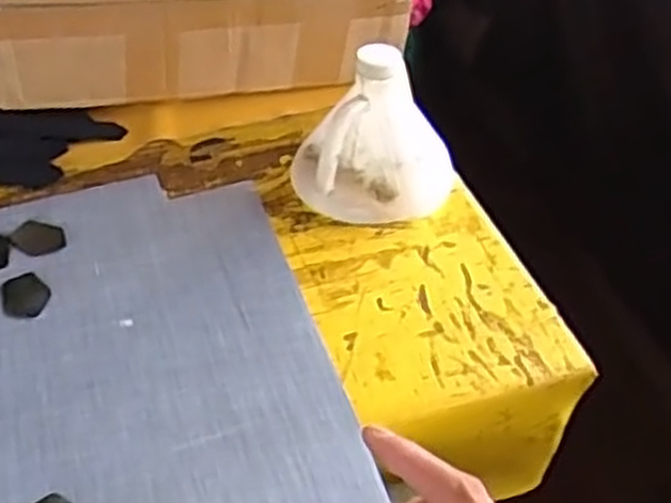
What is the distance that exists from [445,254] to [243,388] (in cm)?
22.8

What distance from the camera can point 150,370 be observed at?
0.666m

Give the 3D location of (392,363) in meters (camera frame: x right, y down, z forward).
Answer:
(0.044, 0.087, 0.676)

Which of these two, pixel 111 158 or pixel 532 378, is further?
pixel 111 158

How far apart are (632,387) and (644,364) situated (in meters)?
0.057

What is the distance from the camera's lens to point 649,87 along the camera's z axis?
138.3cm

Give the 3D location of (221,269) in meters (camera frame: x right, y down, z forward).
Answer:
(-0.101, 0.015, 0.748)

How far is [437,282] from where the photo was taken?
0.742 metres

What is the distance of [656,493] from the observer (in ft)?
5.259

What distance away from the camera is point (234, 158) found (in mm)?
864

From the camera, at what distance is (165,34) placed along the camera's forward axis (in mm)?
843

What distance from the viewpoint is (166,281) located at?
73.6 cm

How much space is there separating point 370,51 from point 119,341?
32.7 centimetres

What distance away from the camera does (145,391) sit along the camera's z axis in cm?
64.9

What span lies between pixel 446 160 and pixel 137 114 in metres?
0.339

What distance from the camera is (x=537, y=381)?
2.195 ft

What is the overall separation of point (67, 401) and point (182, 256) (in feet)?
0.560

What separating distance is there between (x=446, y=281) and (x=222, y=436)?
0.791 ft

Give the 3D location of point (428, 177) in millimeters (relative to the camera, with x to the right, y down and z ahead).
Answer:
(88, -71, 809)
